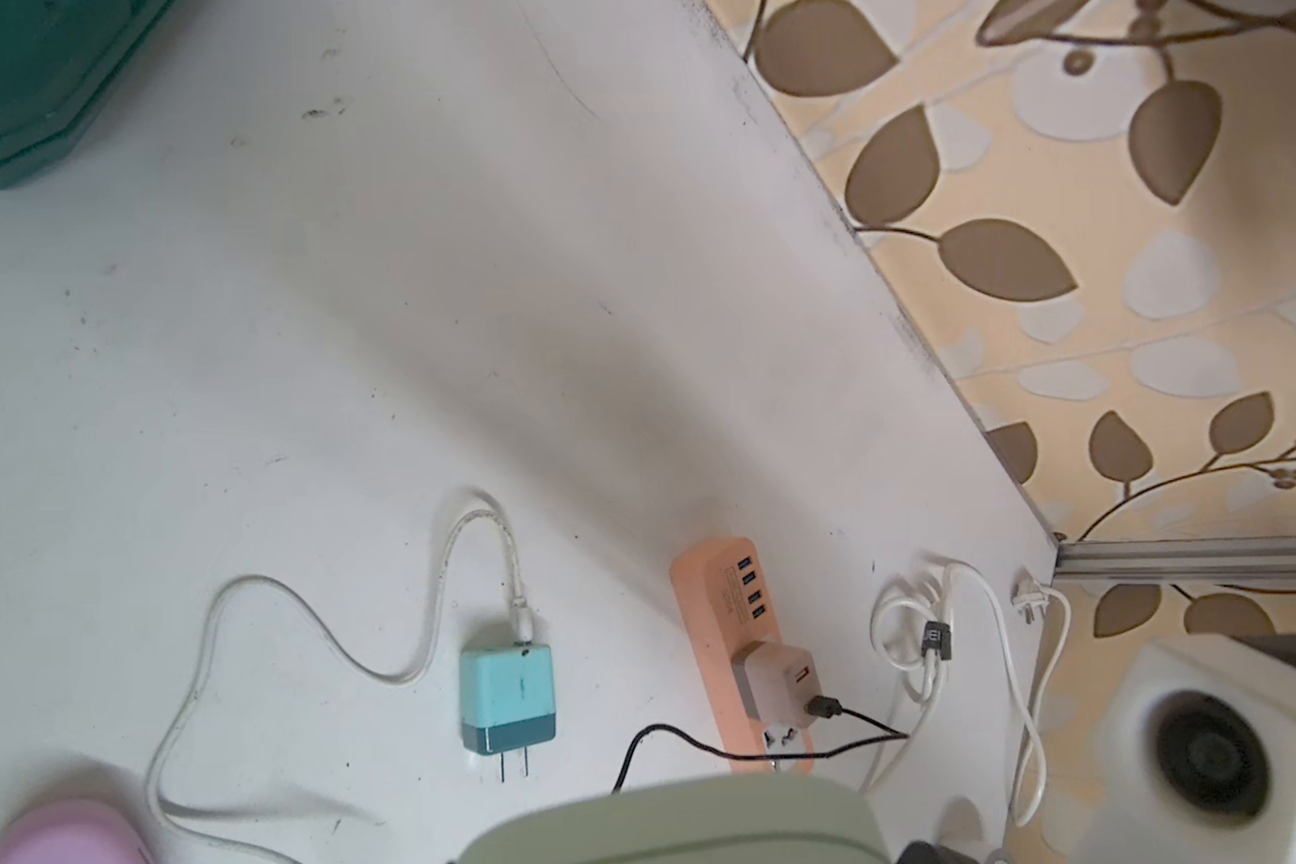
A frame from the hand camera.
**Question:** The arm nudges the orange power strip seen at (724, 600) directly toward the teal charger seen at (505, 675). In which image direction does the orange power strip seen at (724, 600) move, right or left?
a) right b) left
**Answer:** b) left

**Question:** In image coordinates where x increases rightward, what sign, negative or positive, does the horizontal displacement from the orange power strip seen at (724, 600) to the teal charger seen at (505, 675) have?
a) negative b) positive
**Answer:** a) negative

